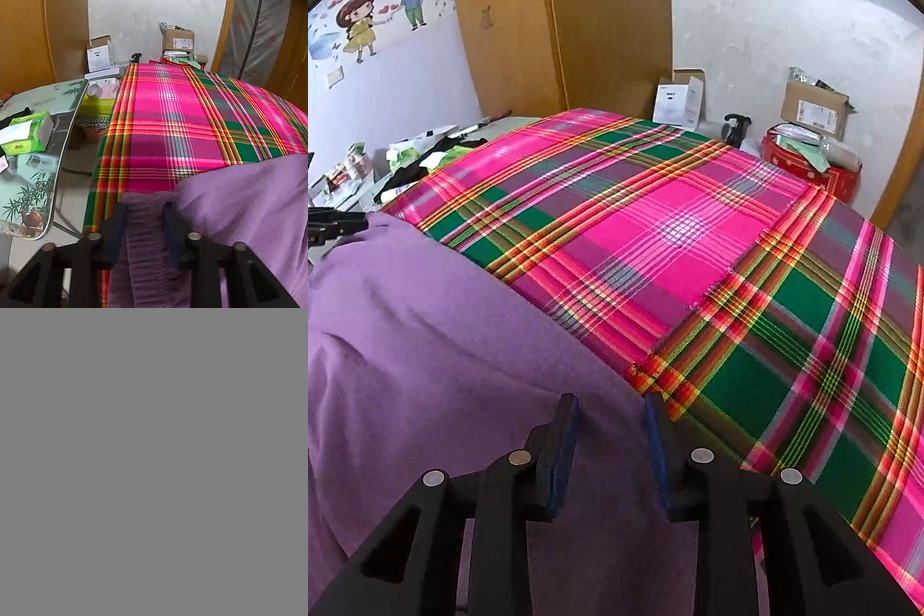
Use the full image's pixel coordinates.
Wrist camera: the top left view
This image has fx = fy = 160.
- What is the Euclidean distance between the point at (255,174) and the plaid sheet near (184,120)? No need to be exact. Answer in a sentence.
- The distance separating the point at (255,174) and the plaid sheet near (184,120) is roughly 12 cm.
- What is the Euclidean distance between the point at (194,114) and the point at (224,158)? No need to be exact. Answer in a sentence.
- The distance separating the point at (194,114) and the point at (224,158) is roughly 8 cm.
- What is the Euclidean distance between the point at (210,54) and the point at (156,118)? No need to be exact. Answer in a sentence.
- The distance separating the point at (210,54) and the point at (156,118) is roughly 110 cm.
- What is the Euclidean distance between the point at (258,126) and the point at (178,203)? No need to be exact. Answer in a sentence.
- The distance separating the point at (258,126) and the point at (178,203) is roughly 23 cm.
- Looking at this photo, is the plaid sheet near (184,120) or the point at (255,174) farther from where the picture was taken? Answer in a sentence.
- Comparing the plaid sheet near (184,120) with the point at (255,174), the object at greater depth is the plaid sheet near (184,120).
